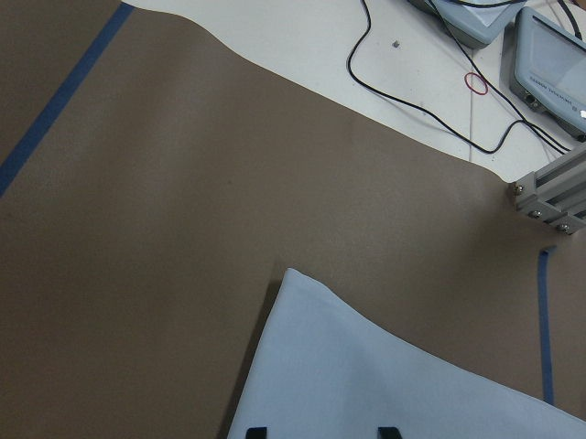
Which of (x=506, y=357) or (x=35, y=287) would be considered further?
(x=506, y=357)

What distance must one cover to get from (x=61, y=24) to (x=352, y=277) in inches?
10.77

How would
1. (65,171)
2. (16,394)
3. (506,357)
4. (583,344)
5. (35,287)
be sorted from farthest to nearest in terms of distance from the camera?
1. (583,344)
2. (506,357)
3. (65,171)
4. (35,287)
5. (16,394)

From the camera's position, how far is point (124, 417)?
0.218 meters

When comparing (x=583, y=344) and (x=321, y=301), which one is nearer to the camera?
(x=321, y=301)

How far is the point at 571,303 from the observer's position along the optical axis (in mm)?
370

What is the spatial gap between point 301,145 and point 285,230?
76mm

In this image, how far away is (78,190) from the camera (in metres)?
0.257

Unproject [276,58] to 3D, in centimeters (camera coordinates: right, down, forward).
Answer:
(-2.1, -20.0, 51.9)

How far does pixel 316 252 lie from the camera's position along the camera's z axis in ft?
0.981

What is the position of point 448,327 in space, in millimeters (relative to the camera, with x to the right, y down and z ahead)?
(114, 78, 313)

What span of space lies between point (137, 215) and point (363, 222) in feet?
0.529

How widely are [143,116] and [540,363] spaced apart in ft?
1.147

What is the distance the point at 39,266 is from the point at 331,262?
179 millimetres

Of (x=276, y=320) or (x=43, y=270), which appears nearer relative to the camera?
(x=43, y=270)

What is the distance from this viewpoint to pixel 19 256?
23.1 cm

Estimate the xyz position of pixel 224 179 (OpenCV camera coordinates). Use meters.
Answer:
(-0.048, -0.029, 0.297)

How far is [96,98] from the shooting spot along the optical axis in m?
0.287

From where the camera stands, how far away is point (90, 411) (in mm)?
214

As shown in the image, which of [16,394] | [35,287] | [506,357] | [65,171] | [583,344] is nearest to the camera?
[16,394]

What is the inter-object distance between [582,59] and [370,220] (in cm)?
67.1

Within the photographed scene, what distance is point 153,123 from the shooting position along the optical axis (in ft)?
0.966

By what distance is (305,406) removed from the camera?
9.89 inches
